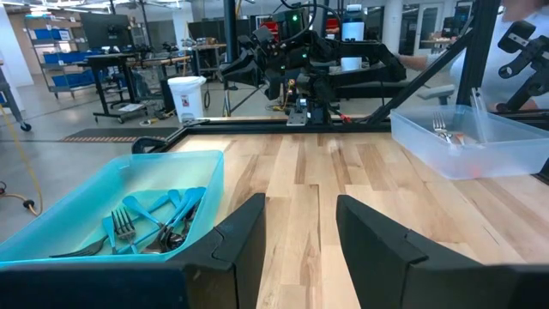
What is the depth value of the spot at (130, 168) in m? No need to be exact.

0.48

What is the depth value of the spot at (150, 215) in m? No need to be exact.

0.41

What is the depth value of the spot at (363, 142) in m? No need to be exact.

0.66

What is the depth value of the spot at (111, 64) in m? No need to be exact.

3.81

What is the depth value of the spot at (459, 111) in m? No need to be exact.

0.66

